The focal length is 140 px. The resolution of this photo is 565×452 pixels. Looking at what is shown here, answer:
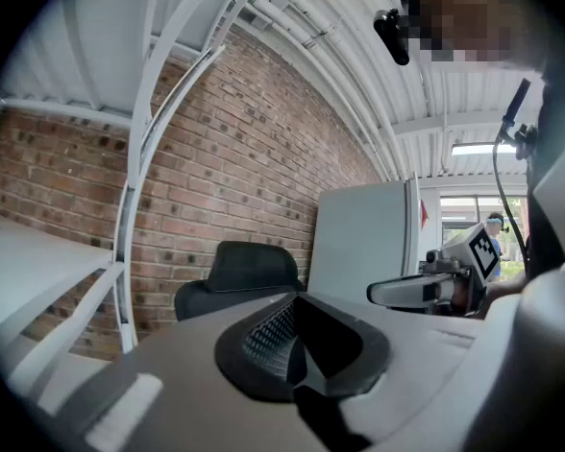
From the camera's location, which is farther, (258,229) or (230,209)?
(258,229)

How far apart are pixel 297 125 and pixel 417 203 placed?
87.3 centimetres

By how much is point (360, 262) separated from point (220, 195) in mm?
717

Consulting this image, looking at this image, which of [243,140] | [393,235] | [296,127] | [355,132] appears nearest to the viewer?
[393,235]

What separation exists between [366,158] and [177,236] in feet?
8.01

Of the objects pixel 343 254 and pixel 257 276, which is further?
pixel 343 254

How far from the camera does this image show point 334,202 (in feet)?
2.64

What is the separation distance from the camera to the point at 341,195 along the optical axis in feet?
2.55

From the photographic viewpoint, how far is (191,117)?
0.47 metres

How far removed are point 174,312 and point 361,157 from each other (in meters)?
2.39

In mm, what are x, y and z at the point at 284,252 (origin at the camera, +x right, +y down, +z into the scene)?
(9, 108, 580)

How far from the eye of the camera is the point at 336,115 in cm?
128.0

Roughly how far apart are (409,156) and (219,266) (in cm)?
359.9

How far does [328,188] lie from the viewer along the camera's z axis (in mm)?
1144

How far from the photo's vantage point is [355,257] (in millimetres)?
669

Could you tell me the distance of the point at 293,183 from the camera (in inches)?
34.44

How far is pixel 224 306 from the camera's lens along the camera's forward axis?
0.40 meters

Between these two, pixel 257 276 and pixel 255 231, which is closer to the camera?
pixel 257 276

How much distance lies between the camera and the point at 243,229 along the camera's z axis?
669 mm

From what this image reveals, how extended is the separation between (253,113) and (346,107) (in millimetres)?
1102

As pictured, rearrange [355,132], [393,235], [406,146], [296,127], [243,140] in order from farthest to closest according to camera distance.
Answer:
[406,146]
[355,132]
[296,127]
[243,140]
[393,235]

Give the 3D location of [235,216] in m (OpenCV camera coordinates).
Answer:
(-0.209, -0.043, 0.642)

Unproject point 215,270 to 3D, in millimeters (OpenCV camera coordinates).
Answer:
(-191, 126, 390)
